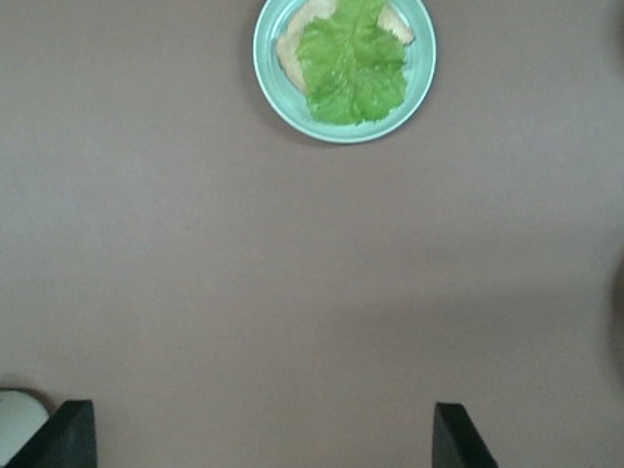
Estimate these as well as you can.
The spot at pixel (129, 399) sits 63.1 centimeters from the camera.
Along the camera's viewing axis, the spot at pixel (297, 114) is 62.3 centimeters out.
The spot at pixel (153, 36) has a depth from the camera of 61.9 centimeters.
